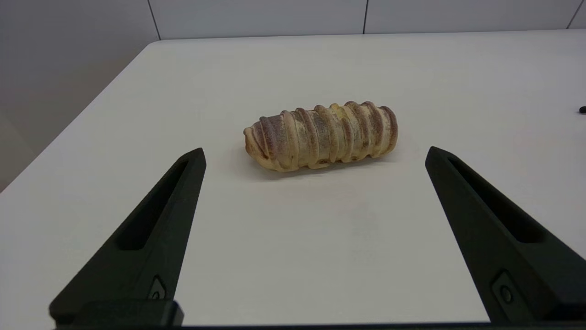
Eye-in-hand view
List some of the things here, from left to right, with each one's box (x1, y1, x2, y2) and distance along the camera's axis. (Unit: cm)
- small black object: [49, 148, 206, 328]; 6.5 cm
- brown ridged larva toy: [244, 101, 398, 172]; 26.6 cm

